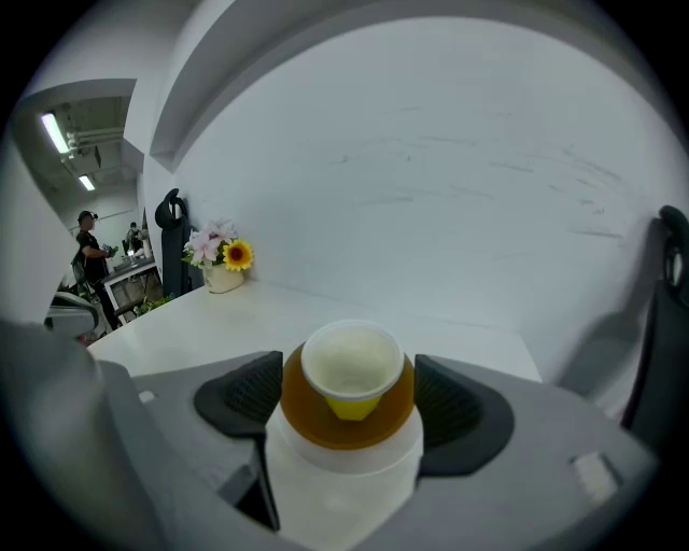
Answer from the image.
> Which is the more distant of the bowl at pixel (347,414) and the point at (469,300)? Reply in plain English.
Of the bowl at pixel (347,414) and the point at (469,300), the one farther from the camera is the point at (469,300).
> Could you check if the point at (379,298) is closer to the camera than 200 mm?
No.
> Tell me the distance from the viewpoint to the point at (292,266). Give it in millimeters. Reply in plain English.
In this image, the depth of the point at (292,266) is roughly 366 mm.
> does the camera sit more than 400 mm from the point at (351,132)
No.
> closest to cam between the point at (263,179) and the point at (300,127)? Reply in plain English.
In the comparison between the point at (263,179) and the point at (300,127), the closer to the camera is the point at (300,127).
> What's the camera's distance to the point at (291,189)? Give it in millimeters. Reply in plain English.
Measured from the camera, the point at (291,189) is 299 mm away.
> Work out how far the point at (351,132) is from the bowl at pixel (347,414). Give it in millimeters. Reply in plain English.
The distance from the point at (351,132) to the bowl at pixel (347,414) is 348 mm.
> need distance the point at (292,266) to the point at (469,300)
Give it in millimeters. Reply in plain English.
The estimated distance from the point at (469,300) to the point at (292,266) is 359 mm.
